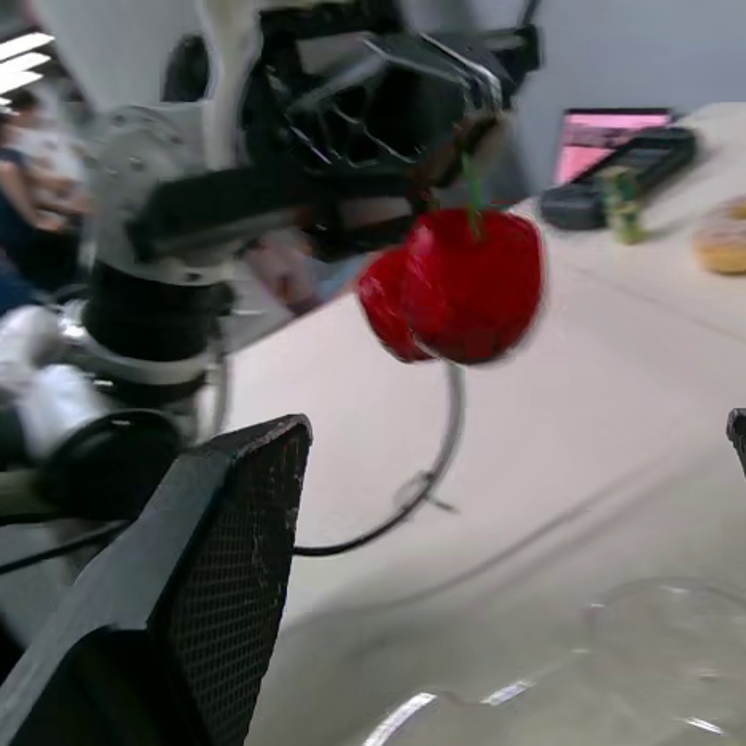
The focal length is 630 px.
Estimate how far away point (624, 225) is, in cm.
59.2
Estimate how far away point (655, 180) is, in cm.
68.0
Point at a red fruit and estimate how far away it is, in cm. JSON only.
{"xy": [474, 287], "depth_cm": 10.2}
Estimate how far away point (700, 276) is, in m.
0.501
